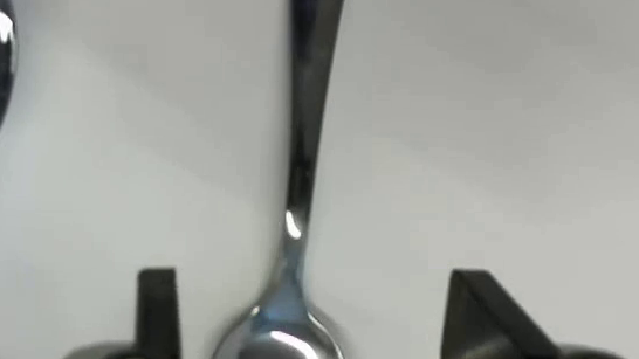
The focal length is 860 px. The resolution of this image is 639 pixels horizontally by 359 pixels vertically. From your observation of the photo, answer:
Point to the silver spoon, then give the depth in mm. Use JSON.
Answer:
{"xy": [323, 0], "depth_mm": 198}

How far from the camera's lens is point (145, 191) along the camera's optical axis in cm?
20.4

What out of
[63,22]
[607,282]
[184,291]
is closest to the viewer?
[63,22]

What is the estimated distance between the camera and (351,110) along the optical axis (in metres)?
0.208

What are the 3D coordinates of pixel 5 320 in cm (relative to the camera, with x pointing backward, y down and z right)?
(-20.7, 3.6, -8.0)

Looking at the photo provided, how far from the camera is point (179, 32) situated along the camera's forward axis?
0.194 metres

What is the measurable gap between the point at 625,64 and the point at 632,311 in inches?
2.61

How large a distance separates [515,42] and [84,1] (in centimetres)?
9.9

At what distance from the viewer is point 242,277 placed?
0.217m

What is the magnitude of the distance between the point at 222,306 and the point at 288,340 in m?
0.020

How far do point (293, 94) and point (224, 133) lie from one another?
0.061 feet

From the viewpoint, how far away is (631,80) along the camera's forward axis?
0.722 ft

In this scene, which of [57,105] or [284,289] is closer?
[57,105]

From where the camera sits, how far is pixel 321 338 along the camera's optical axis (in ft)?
0.743

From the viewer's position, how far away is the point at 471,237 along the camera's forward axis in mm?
226

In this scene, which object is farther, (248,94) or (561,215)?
(561,215)

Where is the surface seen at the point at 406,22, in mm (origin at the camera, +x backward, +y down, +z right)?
(-204, -35, 19)

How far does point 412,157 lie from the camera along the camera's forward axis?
0.215m
